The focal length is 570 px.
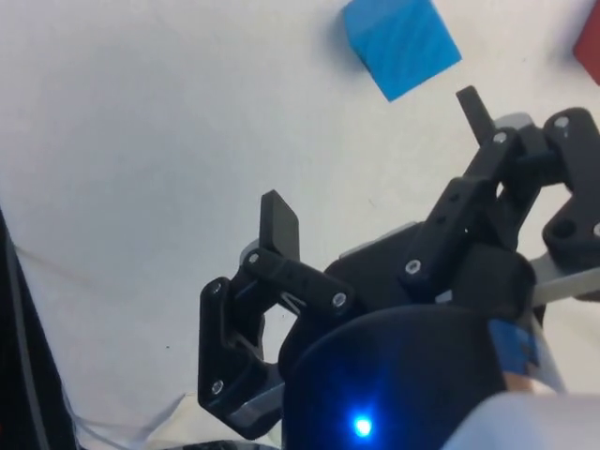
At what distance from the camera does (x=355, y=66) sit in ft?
1.287

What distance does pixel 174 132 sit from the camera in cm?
42.9

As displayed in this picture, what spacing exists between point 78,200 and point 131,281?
10.0 centimetres

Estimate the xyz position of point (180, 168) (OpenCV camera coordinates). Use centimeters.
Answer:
(-9.6, -5.3, 45.0)

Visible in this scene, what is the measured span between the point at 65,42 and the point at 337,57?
0.596 ft

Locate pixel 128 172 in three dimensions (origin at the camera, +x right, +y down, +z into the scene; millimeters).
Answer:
(-137, -50, 453)

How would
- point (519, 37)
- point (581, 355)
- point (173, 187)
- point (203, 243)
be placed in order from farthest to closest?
1. point (581, 355)
2. point (203, 243)
3. point (173, 187)
4. point (519, 37)

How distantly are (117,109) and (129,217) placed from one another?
0.103 metres

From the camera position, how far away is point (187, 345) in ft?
1.977

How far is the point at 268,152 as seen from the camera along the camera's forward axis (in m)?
0.440

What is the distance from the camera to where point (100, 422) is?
2.301 ft

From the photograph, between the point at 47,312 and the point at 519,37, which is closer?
the point at 519,37

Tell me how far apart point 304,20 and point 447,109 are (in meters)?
0.122

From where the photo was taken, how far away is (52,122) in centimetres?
42.3

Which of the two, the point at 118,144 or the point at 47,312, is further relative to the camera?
the point at 47,312

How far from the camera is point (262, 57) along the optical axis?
38.9 cm

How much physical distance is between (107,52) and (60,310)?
28.6 centimetres

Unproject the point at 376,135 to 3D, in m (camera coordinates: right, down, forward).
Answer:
(0.056, -0.075, 0.429)

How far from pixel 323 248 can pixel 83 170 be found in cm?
20.9

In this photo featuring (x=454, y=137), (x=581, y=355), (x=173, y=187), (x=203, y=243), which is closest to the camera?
(x=454, y=137)

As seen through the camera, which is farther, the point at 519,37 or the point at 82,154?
the point at 82,154

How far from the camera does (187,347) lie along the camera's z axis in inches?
23.82

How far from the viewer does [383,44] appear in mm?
329
